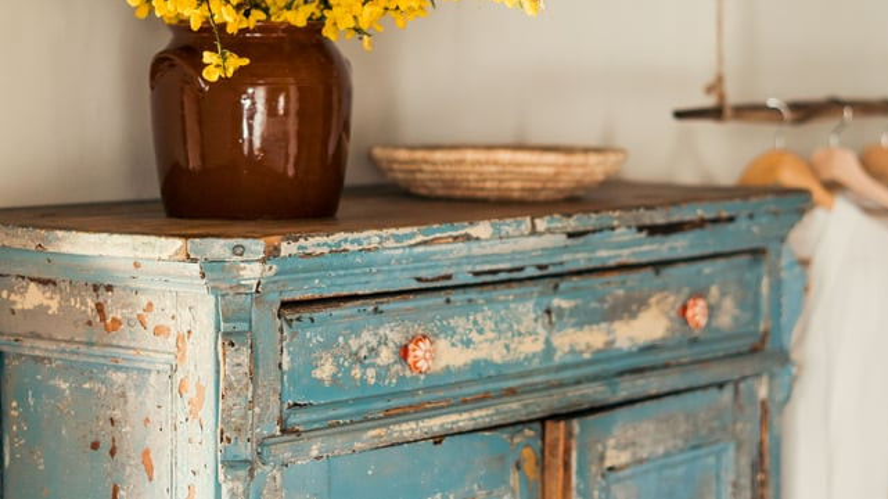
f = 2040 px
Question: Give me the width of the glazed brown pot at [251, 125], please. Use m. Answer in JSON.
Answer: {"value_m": 0.22}

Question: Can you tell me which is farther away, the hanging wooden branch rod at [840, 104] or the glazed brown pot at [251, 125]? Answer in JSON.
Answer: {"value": "hanging wooden branch rod"}

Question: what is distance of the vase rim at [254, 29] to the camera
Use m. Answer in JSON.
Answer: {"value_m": 2.42}

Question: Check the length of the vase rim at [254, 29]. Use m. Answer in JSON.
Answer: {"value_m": 0.18}

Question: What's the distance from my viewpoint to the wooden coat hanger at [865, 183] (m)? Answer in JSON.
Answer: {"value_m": 3.25}

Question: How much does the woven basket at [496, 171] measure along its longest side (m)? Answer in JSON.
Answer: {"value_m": 0.32}

